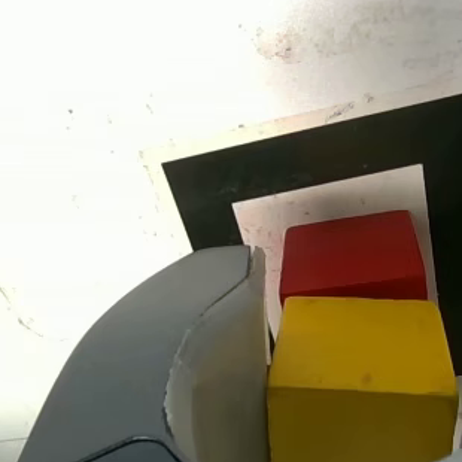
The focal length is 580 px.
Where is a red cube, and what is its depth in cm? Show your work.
Location: (352, 255)
Opposite edges: (281, 262), (420, 254)
Size in pixels = sqrt((420 - 281)^2 + (262 - 254)^2) = 139 px
True size: about 4.0 cm
Depth = focal length * true size / size in pixels = 580 * 4.0 / 139 = 16.7 cm
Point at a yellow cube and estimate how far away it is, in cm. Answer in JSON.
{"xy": [359, 389], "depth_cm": 12.0}
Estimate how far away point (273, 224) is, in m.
0.194
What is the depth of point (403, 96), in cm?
16.7
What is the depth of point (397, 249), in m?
0.166
